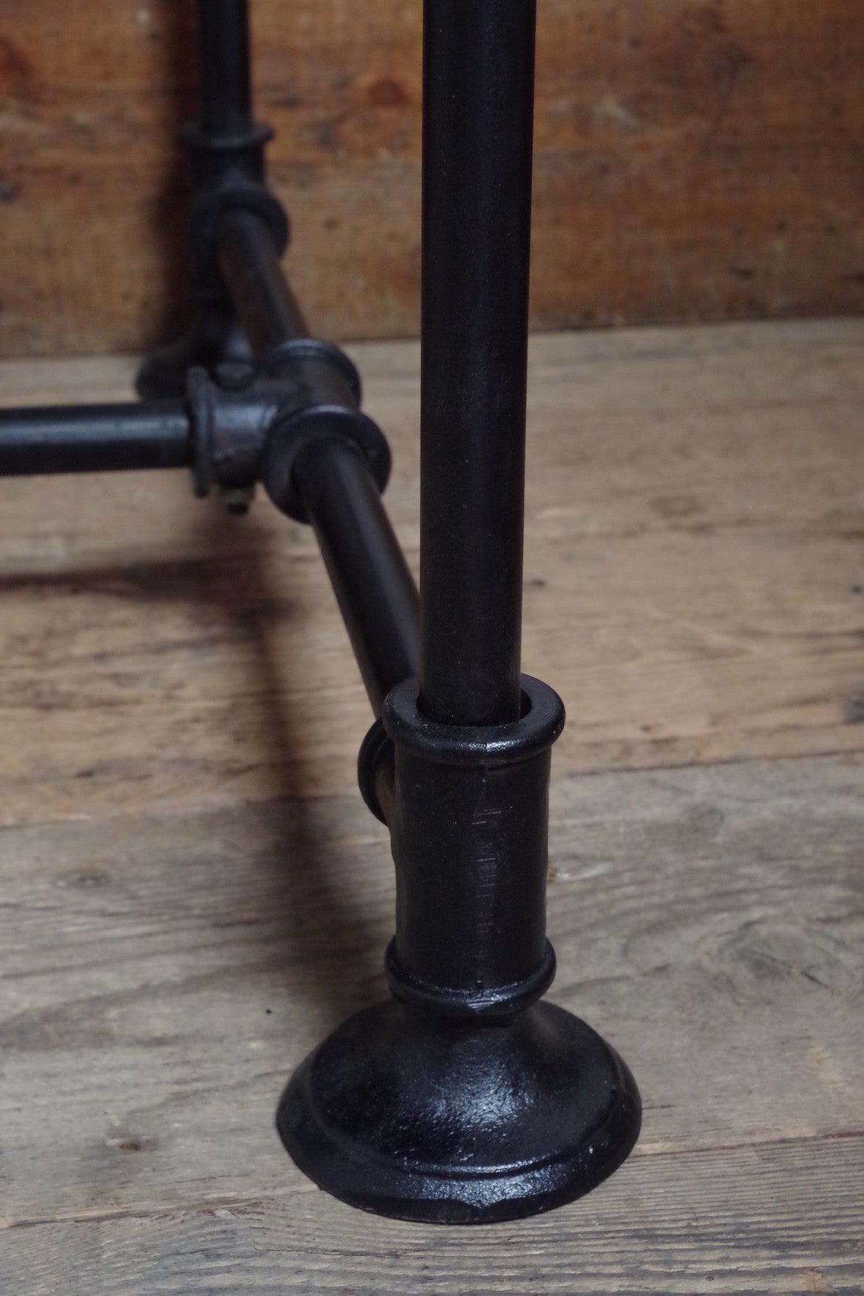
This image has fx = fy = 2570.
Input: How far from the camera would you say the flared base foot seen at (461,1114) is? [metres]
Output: 0.772 metres.
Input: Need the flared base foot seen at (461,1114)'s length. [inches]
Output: 4.3 inches.
